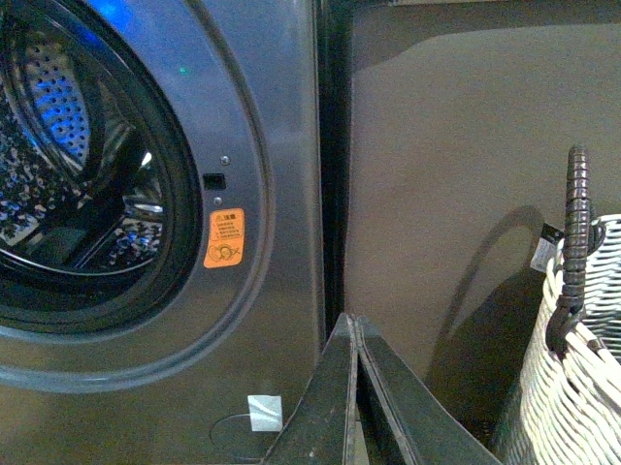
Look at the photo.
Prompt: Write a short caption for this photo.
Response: A front-loading washing machine with a woven basket to its right.

Prompt: Tell me which of the surface at (178, 90) and the grey-and-white woven basket at (582, 387) sits nearer to the lens.
Response: the grey-and-white woven basket at (582, 387)

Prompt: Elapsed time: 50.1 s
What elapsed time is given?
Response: 50.1 s

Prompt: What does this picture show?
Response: It shows the round door of a front-loading machine on the left, a plain wall or panel beside it, a white woven basket with a dark handle on the right, and a dark pointed gripper part at the bottom.

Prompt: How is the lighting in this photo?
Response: The lighting is rather dim, with dark shadows around the machine and the basket.

